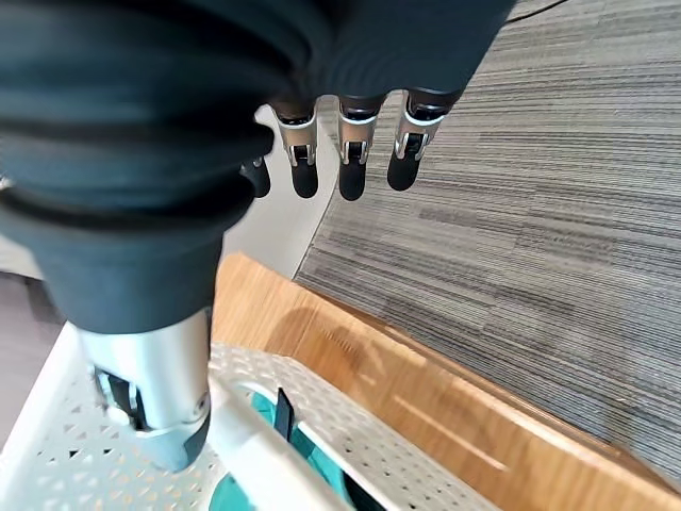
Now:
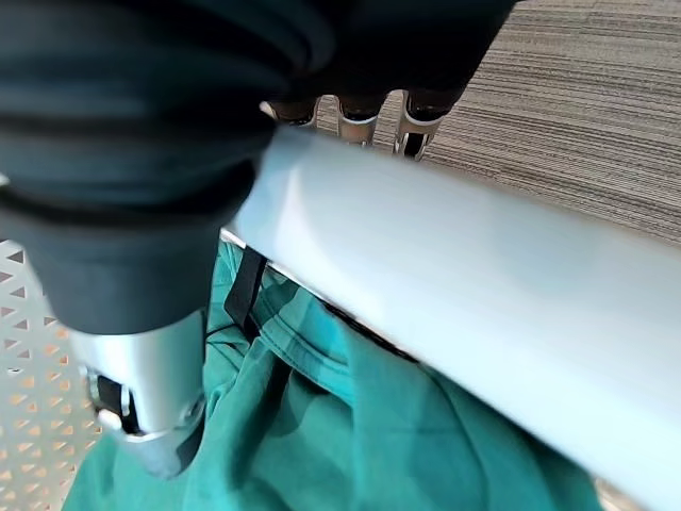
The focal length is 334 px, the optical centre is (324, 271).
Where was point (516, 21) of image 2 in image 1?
[525, 39]
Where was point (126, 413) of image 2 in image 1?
on the gripper
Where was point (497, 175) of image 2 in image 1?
[532, 196]
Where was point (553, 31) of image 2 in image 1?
[566, 41]
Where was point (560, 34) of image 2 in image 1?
[574, 43]
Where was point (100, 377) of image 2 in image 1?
on the gripper
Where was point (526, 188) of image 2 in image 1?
[566, 206]
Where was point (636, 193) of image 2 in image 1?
out of view
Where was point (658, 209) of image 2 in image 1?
out of view
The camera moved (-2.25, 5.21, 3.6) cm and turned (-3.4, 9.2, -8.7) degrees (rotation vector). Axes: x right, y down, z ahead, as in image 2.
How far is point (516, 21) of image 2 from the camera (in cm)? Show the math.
Match in image 1: (525, 39)
Lens distortion: small
With the camera's turn undone = (525, 39) rotated by (3.4, -9.2, 8.7) degrees = (496, 59)
Disparity in y = 59 − 21 = 38 px
Pixels from centre = 59 − 271 = -212 px
Depth = (focal length × move down − pixels from centre × move ahead) / disparity = (334 × 5.21 − (-212) × 3.6) / 38 = (1740.14 − (-763.2)) / 38 = 2503.34 / 38 = 65.9 cm
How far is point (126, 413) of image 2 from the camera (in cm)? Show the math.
Match in image 1: it moves with the camera, so can't triangulate
Depth by eye ≈ 6.8 cm
